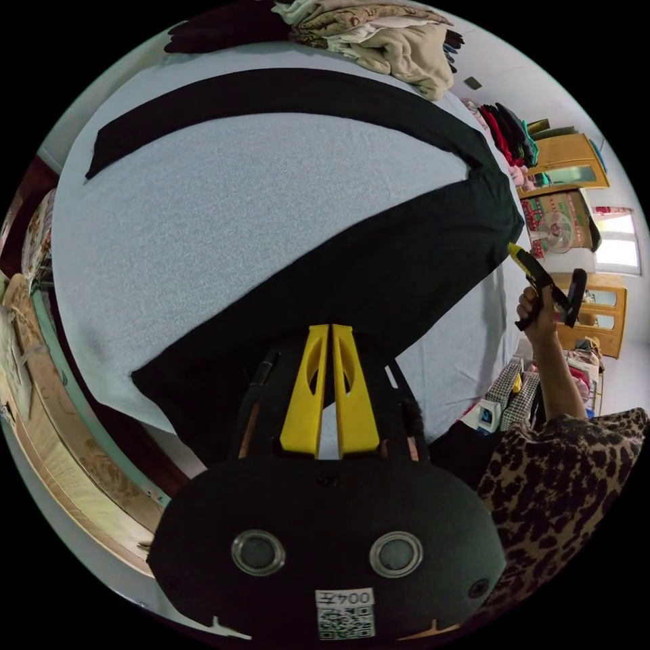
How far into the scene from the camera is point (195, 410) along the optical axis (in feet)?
0.69

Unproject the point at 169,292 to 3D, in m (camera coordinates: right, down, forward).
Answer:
(-0.200, -0.049, 0.189)

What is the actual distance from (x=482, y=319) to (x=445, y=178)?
1.284 ft

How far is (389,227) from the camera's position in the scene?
0.947 ft

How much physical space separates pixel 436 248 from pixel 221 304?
1.300 ft

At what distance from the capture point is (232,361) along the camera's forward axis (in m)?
0.23

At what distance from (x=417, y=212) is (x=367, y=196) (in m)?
0.12

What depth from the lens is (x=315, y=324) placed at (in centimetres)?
26.1

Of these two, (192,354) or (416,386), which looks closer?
(192,354)

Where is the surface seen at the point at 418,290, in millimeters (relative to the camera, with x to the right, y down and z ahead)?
(165, -74, 322)

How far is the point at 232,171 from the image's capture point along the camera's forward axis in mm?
192

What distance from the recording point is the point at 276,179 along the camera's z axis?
0.22 meters

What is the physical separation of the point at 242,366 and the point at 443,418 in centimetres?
49.0

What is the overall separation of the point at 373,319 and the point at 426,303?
0.13 meters

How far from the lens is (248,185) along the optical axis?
0.20 m

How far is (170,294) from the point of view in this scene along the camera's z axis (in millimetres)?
189

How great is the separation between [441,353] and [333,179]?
39.3cm

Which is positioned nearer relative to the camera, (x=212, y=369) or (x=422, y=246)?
(x=212, y=369)

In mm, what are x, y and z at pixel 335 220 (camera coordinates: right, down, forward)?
(10, -165, 257)

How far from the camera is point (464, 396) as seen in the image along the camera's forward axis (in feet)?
1.47

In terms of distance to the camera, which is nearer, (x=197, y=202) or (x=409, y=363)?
(x=197, y=202)
